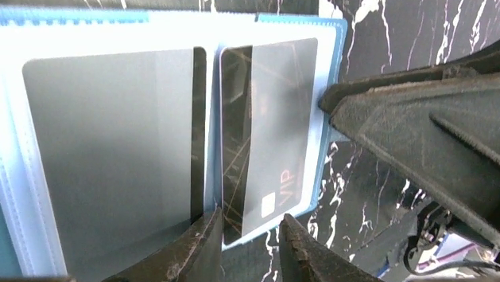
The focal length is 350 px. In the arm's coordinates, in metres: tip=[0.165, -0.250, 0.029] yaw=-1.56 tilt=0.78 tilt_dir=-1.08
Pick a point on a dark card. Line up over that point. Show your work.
Dark card: pixel (117, 104)
Going straight down, the gripper lands at: (237, 210)
Error right in the image ≈ -0.043 m
Error up in the image ≈ 0.058 m
Image right, in the arm's axes = (cos(yaw), sin(yaw)) = (cos(-1.56), sin(-1.56)) = (0.011, -1.000)
Image up, in the arm's axes = (-sin(yaw), cos(yaw)) = (1.000, 0.011)
Move = error right · image right + error up · image up = -0.043 · (0.011, -1.000) + 0.058 · (1.000, 0.011) = (0.058, 0.044) m
Goal = tip + move = (0.165, -0.250) + (0.058, 0.044) = (0.223, -0.206) m
Length of the move = √(0.058² + 0.044²) = 0.073 m
Already lined up (within 0.02 m)? 0.073 ≥ 0.02, so no
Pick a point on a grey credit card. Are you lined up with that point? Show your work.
Grey credit card: pixel (267, 71)
Going straight down, the gripper lands at: (237, 210)
Error right in the image ≈ 0.016 m
Error up in the image ≈ 0.059 m
Image right, in the arm's axes = (cos(yaw), sin(yaw)) = (cos(-1.56), sin(-1.56)) = (0.011, -1.000)
Image up, in the arm's axes = (-sin(yaw), cos(yaw)) = (1.000, 0.011)
Move = error right · image right + error up · image up = 0.016 · (0.011, -1.000) + 0.059 · (1.000, 0.011) = (0.059, -0.015) m
Goal = tip + move = (0.165, -0.250) + (0.059, -0.015) = (0.224, -0.265) m
Length of the move = √(0.059² + (-0.015)²) = 0.061 m
Lined up (within 0.02 m)? 0.061 ≥ 0.02, so no
